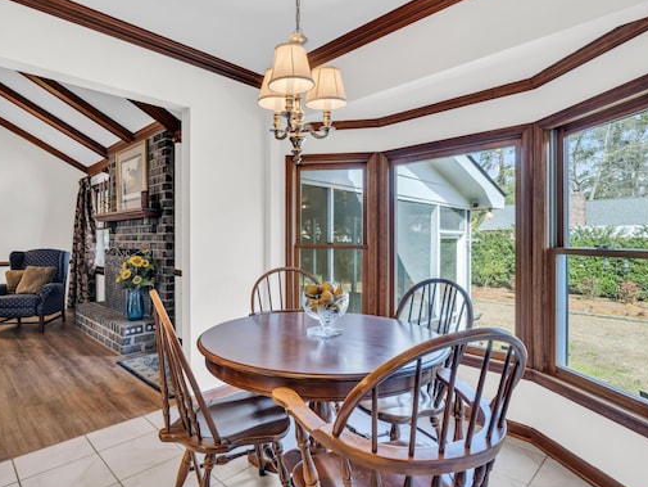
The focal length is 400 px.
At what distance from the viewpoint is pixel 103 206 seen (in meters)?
5.84

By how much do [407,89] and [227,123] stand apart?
145cm

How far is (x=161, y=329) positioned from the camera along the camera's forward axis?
160cm

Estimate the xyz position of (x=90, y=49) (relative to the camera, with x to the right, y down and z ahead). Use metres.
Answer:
(-1.49, -1.23, 2.45)

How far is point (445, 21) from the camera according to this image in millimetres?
2372

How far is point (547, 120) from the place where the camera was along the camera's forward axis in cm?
251

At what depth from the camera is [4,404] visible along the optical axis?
2.88 m

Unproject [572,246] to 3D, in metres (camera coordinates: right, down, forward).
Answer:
(1.44, 0.01, 2.46)

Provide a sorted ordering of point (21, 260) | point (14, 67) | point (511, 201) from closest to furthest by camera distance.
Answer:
point (14, 67) < point (511, 201) < point (21, 260)

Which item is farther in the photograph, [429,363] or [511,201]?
[511,201]

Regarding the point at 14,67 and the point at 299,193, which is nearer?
the point at 14,67

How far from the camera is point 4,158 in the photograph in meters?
6.04

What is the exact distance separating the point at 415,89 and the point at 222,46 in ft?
4.68

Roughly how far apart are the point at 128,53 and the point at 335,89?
160cm

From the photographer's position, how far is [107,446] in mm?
2353

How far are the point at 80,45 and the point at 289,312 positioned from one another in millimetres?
2128

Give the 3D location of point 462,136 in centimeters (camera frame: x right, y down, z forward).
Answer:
(98, -76, 295)

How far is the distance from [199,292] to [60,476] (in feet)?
4.58

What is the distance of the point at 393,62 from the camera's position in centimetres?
266

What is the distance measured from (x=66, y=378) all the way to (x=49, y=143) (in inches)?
179

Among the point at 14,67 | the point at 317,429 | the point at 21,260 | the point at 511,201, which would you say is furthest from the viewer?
the point at 21,260

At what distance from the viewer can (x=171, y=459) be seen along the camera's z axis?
226 centimetres
